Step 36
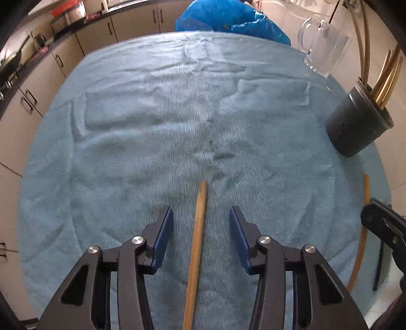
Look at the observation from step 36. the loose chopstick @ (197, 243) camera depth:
113mm
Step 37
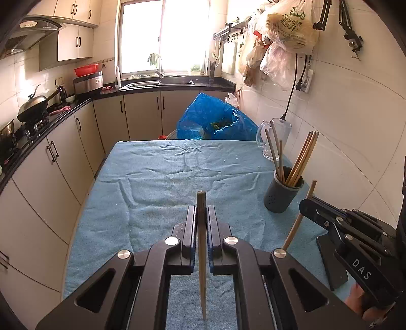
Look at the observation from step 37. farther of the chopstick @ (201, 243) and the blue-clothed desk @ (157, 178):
the blue-clothed desk
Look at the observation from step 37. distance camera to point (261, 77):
835mm
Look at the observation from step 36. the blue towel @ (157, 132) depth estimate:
155mm
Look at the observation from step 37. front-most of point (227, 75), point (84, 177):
point (84, 177)
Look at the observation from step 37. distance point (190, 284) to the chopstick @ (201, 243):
187mm
